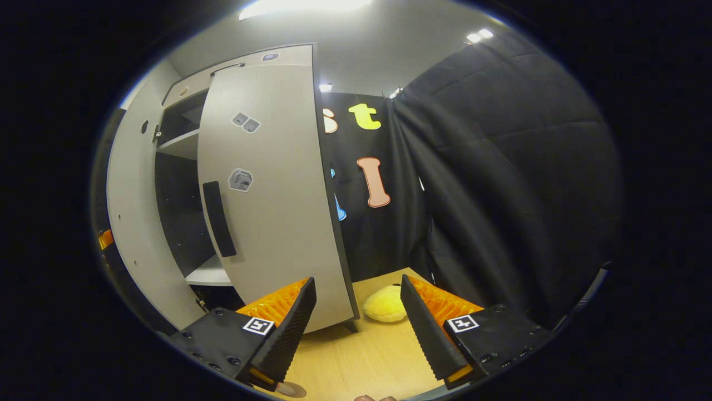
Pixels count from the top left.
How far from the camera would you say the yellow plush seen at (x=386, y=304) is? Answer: The picture puts the yellow plush seen at (x=386, y=304) at a depth of 0.519 m.
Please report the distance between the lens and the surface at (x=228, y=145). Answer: From the lens, the surface at (x=228, y=145) is about 0.253 m away.
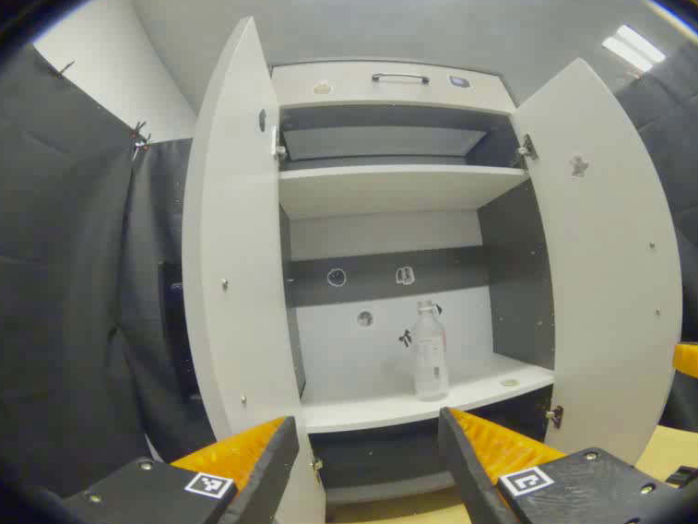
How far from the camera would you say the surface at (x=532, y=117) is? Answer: The picture puts the surface at (x=532, y=117) at a depth of 0.454 m.
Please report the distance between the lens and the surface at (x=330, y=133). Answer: From the lens, the surface at (x=330, y=133) is about 0.639 m away.
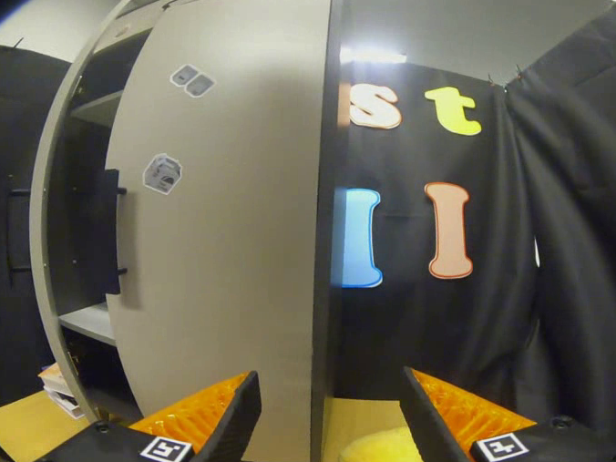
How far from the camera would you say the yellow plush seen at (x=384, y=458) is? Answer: The picture puts the yellow plush seen at (x=384, y=458) at a depth of 0.348 m.
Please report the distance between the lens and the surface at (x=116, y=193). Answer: From the lens, the surface at (x=116, y=193) is about 0.241 m away.
